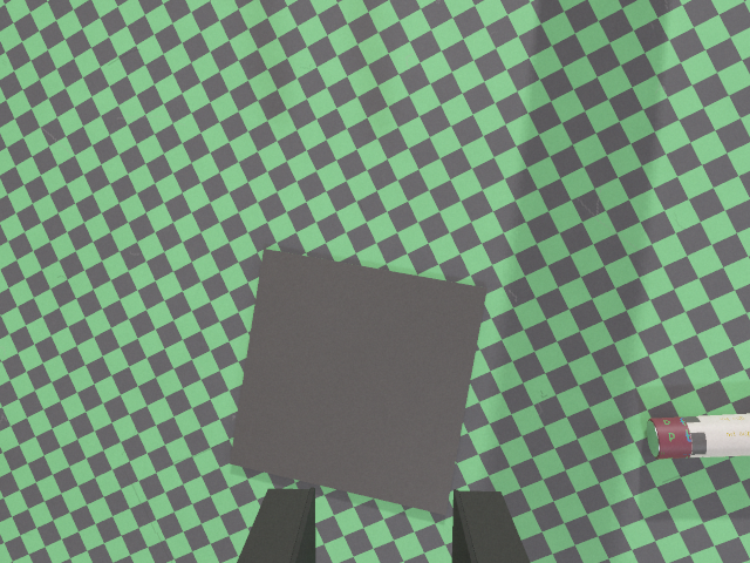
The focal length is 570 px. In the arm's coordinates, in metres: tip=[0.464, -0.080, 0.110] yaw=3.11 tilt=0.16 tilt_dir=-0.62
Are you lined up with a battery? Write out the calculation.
Battery: pixel (700, 436)
Where the gripper would land: (421, 403)
Error right in the picture ≈ 0.097 m
Error up in the picture ≈ -0.004 m
Picture right, in the arm's axes = (cos(yaw), sin(yaw)) = (cos(3.11), sin(3.11)) = (-1.000, 0.032)
Picture up, in the arm's axes = (-sin(yaw), cos(yaw)) = (-0.032, -1.000)
Move = error right × picture right + error up × picture up = 0.097 × (-1.000, 0.032) + (-0.004) × (-0.032, -1.000) = (-0.097, 0.007) m
Target = tip + move = (0.464, -0.080) + (-0.097, 0.007) = (0.367, -0.073) m
Distance to move = √((-0.097)² + 0.007²) = 0.097 m
Lined up (within 0.02 m)? 0.097 ≥ 0.02, so no
